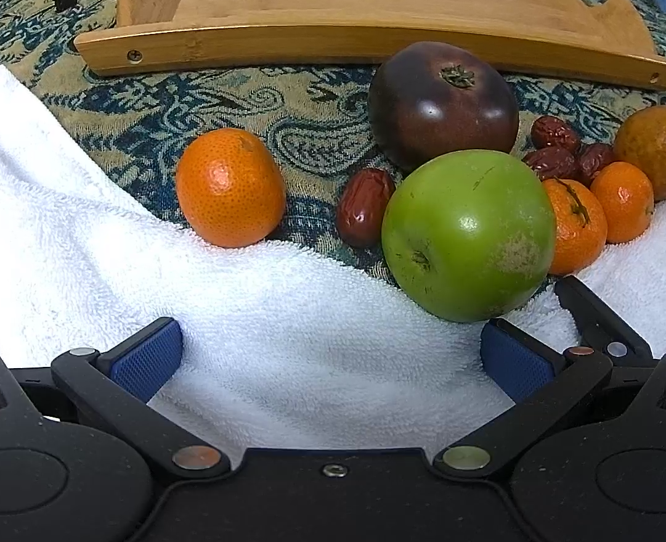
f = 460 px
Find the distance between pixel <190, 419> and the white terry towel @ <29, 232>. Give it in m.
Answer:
about 0.092 meters
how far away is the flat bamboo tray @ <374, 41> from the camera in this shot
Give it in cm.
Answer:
about 21.1 centimeters
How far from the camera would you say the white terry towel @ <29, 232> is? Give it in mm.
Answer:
about 146 millimeters
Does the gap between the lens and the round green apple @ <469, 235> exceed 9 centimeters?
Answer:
yes
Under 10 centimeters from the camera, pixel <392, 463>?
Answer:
yes
